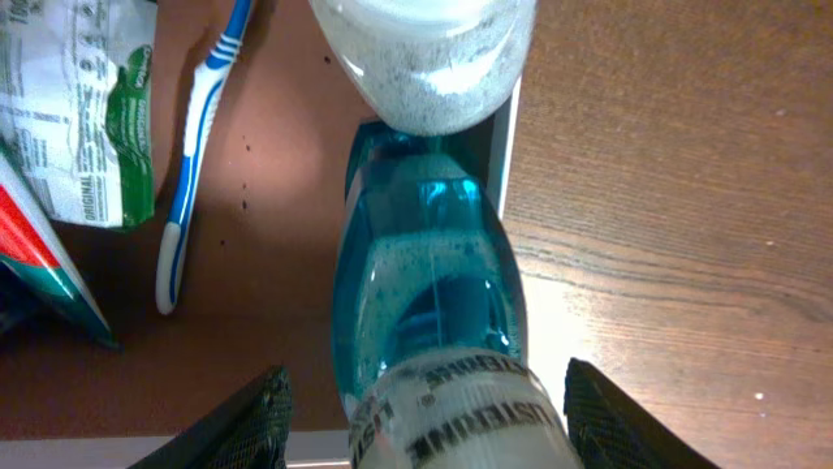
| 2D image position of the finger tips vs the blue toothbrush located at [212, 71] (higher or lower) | Lower. |
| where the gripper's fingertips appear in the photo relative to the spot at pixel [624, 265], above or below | Below. |
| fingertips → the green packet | 15.6 centimeters. |
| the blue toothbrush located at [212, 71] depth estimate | 17.0 centimeters. |
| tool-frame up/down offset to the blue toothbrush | Up: 6.0 centimeters. |
